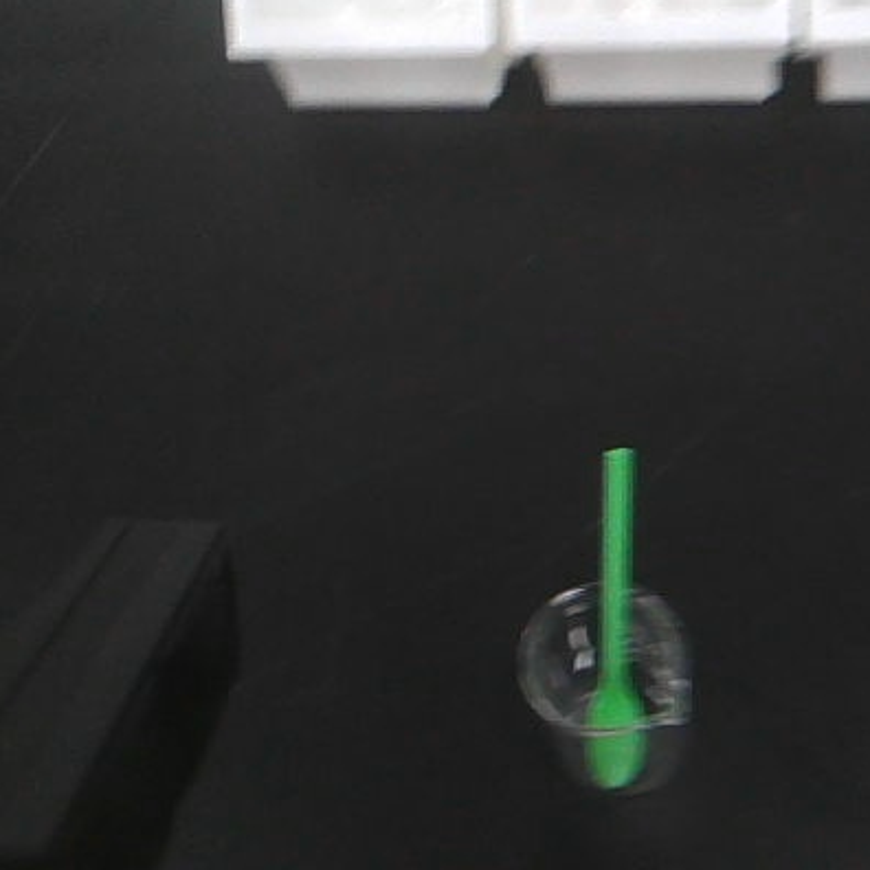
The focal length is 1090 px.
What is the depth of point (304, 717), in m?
0.395
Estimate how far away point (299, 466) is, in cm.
47.6
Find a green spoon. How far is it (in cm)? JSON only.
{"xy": [616, 710], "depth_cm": 33.4}
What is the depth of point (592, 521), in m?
0.438
